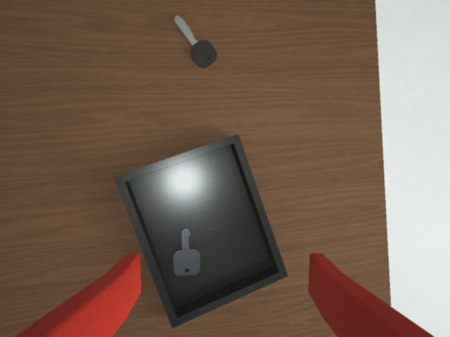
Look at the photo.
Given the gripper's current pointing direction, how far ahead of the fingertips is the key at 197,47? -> 5.6 inches
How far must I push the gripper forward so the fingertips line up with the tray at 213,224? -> 5.0 inches
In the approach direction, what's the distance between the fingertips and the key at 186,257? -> 4.6 inches
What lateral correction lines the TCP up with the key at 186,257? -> 1.5 inches to the left
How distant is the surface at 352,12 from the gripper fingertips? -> 12.4 inches
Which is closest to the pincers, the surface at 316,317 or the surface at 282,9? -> The surface at 316,317
